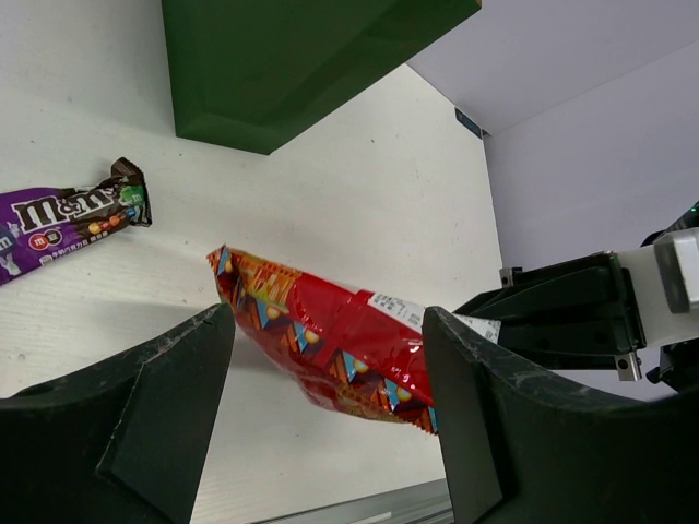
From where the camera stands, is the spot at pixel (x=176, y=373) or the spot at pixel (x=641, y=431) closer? The spot at pixel (x=641, y=431).
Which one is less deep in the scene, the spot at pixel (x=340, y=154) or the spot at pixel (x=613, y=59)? The spot at pixel (x=340, y=154).
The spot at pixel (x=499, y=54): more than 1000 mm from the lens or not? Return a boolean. False
